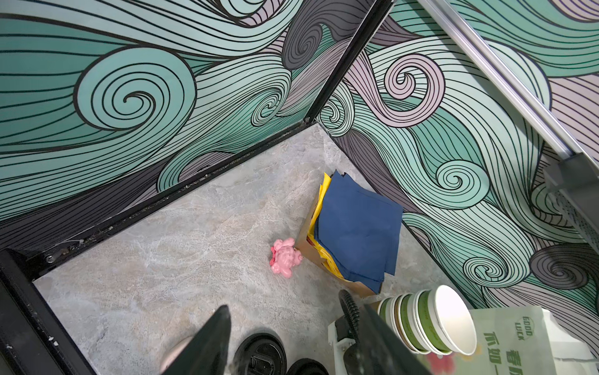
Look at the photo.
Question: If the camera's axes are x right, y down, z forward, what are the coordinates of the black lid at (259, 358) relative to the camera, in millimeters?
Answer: (-57, 246, 334)

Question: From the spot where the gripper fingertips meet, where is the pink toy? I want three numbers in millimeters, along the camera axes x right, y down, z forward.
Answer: (-13, 68, 324)

